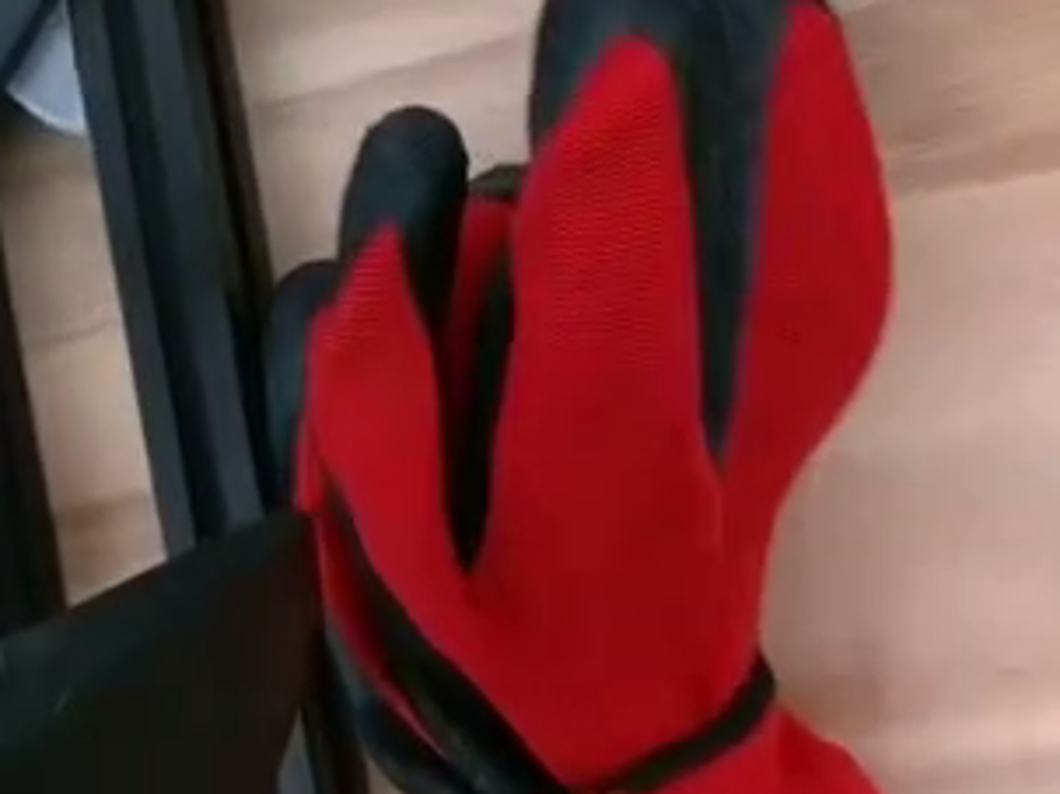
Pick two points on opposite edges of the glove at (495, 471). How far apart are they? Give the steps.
Real size ≈ 7.1 cm
Edge pixels: (300, 495), (824, 431)
Apparent size = sqrt((824 - 300)^2 + (495 - 431)^2) = 528 px
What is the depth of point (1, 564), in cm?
20.5
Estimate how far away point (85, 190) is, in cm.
21.6
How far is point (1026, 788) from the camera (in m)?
0.187
